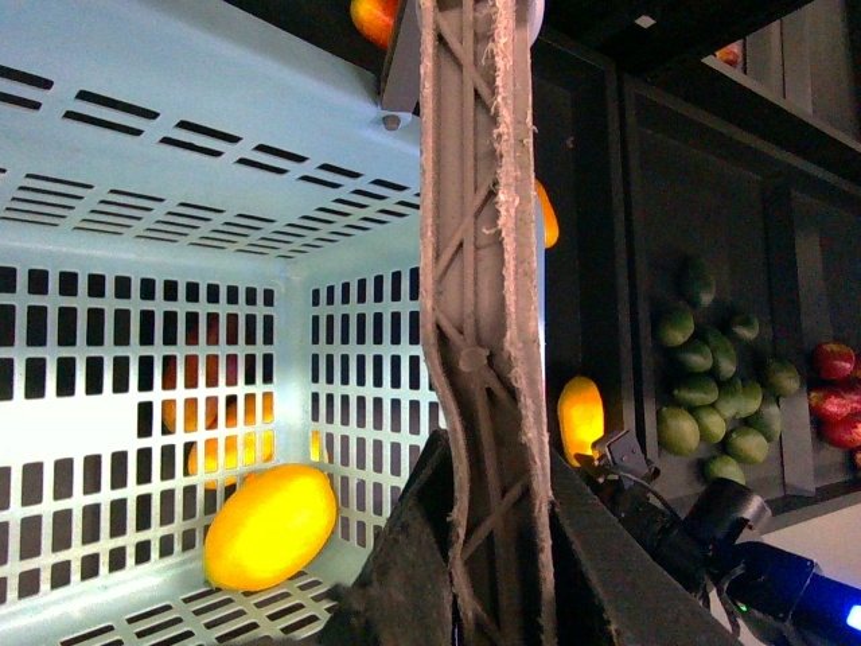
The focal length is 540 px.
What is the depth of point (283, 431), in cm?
37.6
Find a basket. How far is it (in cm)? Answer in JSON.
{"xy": [210, 189], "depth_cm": 24.1}
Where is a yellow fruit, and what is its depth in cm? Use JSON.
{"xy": [273, 525], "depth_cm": 32.8}
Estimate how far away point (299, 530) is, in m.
0.335
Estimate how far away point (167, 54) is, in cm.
15.3
